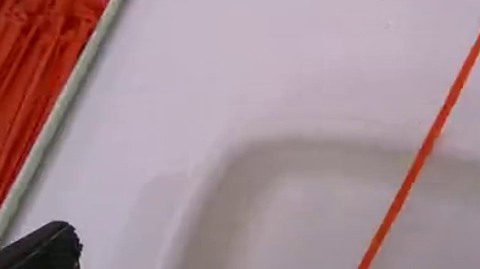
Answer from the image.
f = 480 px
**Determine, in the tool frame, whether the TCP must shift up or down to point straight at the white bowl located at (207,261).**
Down.

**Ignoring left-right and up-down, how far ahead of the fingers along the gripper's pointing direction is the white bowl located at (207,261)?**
~3.6 in.

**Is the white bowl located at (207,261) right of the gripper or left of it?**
Left.

